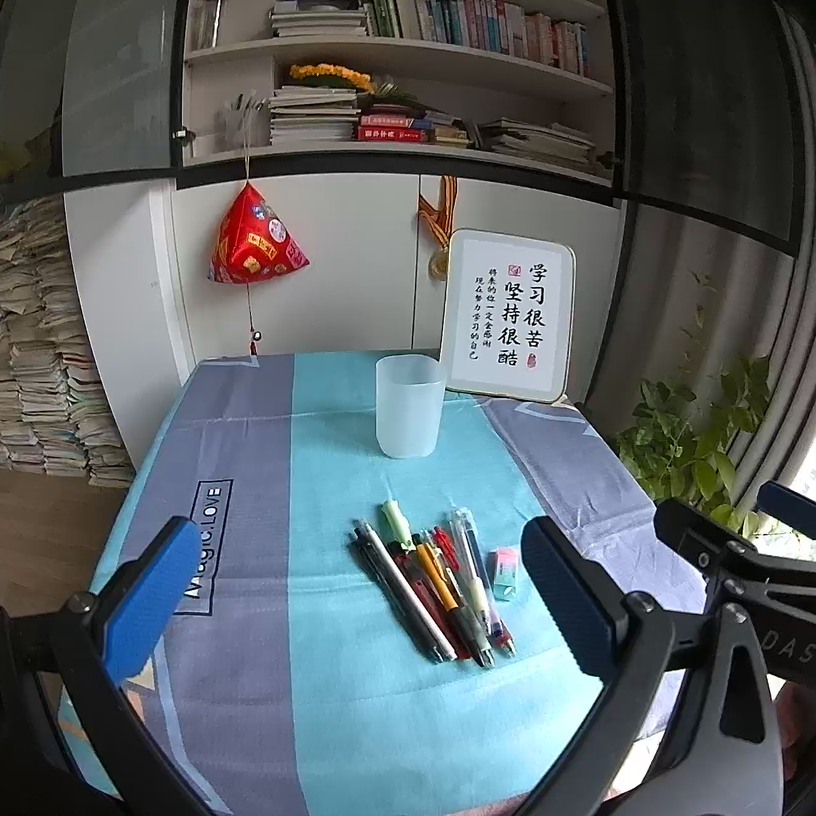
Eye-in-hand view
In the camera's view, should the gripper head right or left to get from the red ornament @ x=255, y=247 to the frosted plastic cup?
right

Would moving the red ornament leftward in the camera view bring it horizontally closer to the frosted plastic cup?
no

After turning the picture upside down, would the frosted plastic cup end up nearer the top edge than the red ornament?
yes

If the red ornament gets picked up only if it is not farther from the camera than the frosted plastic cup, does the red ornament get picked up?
no

